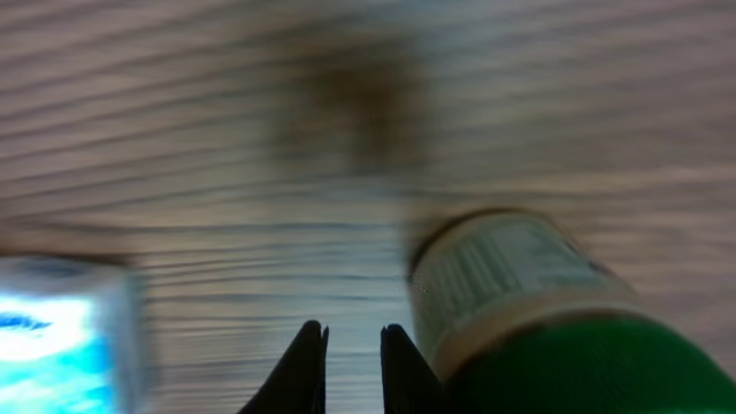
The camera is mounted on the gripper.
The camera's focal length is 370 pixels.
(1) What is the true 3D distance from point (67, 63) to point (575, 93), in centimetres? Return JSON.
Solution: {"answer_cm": 16.4}
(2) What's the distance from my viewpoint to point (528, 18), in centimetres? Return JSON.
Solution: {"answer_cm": 11.2}
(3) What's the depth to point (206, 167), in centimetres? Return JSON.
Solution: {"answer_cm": 13.0}
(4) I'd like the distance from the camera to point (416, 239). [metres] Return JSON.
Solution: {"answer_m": 0.139}
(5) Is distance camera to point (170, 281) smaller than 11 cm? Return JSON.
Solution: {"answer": false}
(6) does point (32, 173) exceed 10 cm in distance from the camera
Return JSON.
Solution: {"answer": true}
